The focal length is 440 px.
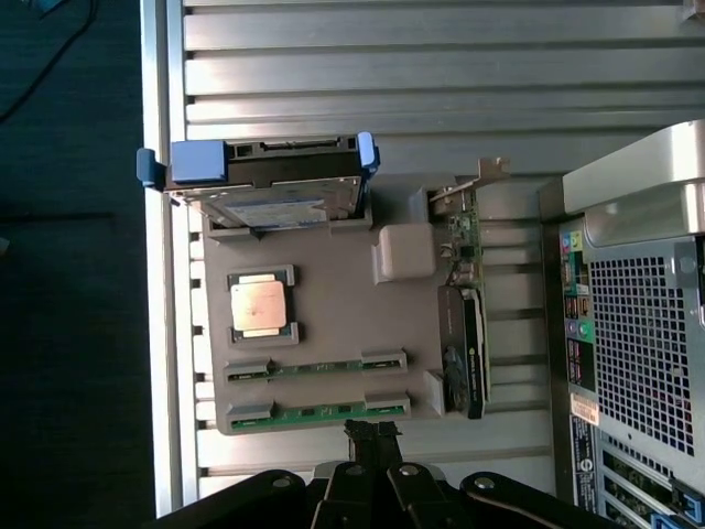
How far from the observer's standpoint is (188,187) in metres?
0.218

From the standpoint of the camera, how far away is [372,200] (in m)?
0.367

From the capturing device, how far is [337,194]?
24.9 cm

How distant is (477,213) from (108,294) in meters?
1.182

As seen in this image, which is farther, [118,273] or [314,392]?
[118,273]

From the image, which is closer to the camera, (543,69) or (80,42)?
(543,69)

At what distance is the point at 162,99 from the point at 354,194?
9.01 inches

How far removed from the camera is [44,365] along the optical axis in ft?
3.875

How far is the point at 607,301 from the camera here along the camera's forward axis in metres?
0.301

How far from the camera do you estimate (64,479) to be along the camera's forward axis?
116.8cm

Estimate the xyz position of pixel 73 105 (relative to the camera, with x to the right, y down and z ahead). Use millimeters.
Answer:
(-796, -470, 1226)

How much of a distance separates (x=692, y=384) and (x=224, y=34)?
0.427m

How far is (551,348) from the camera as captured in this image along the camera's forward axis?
1.177ft

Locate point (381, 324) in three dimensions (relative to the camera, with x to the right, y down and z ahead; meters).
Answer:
(0.025, 0.046, 0.363)

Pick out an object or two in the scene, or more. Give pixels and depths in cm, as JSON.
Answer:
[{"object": "upright hard drive", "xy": [270, 187], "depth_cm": 22.0}, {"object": "processor chip", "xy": [263, 304], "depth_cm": 34.8}]

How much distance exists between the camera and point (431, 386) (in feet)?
1.143

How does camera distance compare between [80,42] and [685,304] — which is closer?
[685,304]

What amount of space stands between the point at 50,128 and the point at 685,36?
1.441m
